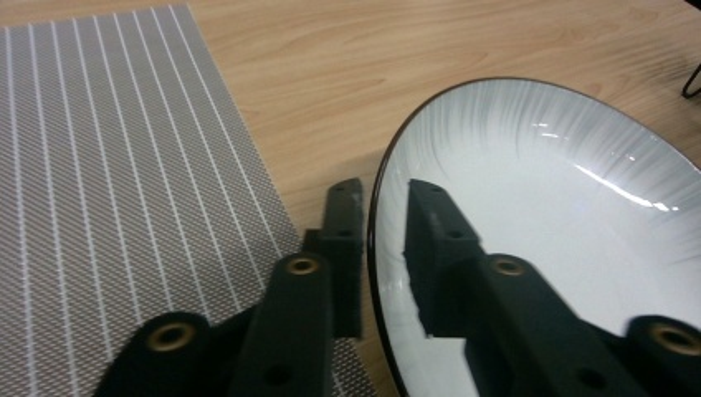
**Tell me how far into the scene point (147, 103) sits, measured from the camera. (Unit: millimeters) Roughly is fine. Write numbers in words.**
two hundred fifteen millimetres

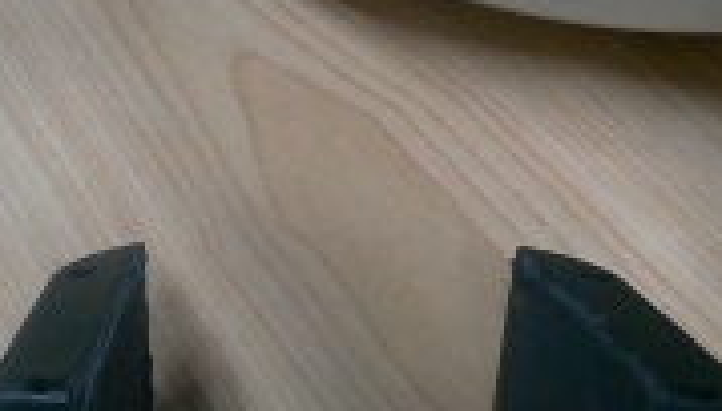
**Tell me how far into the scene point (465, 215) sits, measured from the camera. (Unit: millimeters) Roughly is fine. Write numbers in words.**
one hundred twenty-eight millimetres

